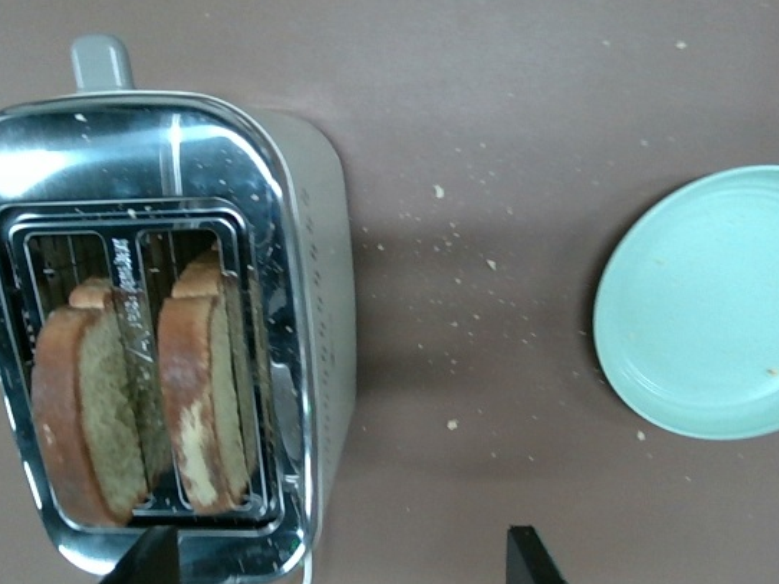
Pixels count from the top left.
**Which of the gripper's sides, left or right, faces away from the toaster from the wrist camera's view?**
Right.

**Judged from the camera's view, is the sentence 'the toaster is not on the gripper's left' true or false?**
False.

